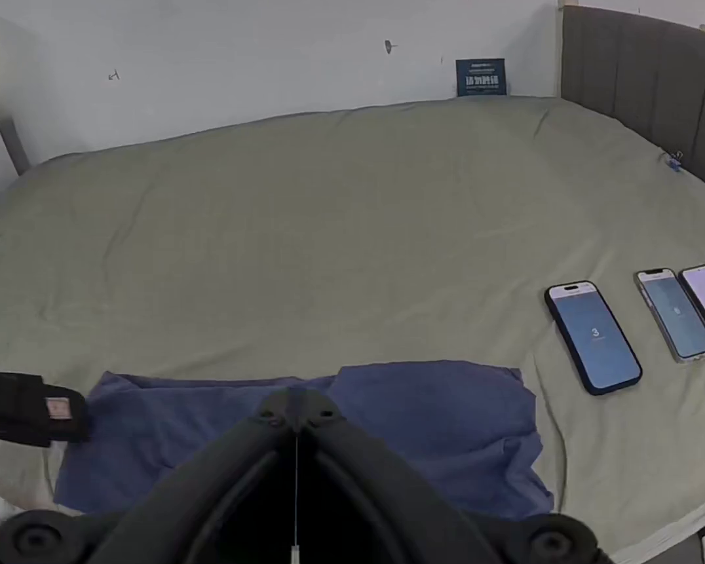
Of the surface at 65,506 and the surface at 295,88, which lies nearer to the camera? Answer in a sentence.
The closer one is the surface at 65,506.
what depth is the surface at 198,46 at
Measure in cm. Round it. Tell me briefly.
Depth: 96 centimeters.
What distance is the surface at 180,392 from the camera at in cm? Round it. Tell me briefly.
Somewhere near 31 centimeters.
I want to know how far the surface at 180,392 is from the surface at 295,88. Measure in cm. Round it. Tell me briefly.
Just about 105 centimeters.
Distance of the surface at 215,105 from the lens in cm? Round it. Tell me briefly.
110 centimeters, roughly.
